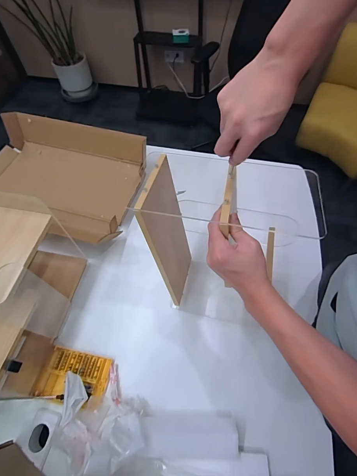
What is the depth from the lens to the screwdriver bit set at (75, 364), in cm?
59.3
